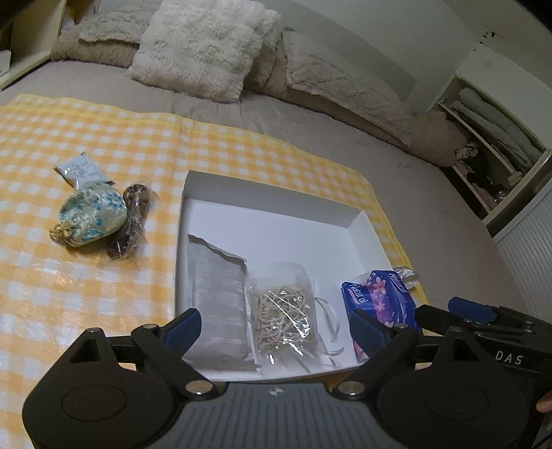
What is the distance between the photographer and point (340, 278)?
397 millimetres

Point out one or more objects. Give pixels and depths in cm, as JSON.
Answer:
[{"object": "yellow checked cloth", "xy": [86, 294], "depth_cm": 21.7}, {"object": "white box", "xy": [276, 203], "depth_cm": 40.8}, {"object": "white sachet", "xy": [81, 170], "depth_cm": 29.0}]

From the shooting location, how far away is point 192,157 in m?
0.43

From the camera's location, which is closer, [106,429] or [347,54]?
[106,429]

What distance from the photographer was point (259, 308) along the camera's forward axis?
0.912ft

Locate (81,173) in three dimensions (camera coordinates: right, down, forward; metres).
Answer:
(-0.287, -0.115, 0.285)

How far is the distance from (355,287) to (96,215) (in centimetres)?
34.9

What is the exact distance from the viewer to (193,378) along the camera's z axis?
0.211 ft

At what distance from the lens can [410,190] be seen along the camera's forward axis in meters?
0.81

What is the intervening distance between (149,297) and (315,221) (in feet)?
1.01

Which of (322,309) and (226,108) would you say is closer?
(322,309)

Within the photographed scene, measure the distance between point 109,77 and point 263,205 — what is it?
24.97 inches

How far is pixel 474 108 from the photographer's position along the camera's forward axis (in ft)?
3.37

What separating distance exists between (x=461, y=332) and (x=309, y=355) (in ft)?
0.72

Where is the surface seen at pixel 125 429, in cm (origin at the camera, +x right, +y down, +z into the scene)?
(-3.3, 3.9, 3.9)

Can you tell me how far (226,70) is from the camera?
57.1 centimetres

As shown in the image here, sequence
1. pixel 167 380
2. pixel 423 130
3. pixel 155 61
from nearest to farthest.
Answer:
pixel 167 380 → pixel 155 61 → pixel 423 130

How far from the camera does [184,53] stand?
19.91 inches
